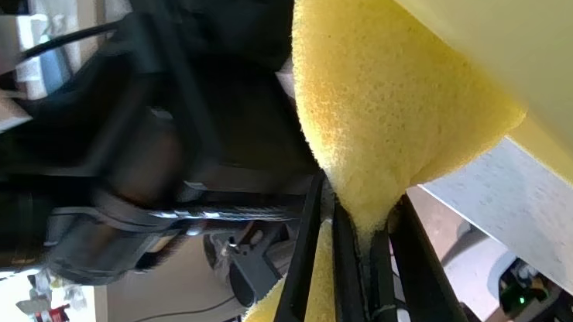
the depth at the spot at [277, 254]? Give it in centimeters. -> 59.3 centimeters
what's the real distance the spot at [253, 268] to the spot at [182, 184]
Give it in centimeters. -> 44.2 centimeters
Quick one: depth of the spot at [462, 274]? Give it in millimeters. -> 1144 millimeters
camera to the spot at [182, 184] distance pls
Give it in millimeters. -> 198 millimeters
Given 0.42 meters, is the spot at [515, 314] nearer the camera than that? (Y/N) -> N
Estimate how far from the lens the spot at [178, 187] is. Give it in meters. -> 0.199 meters
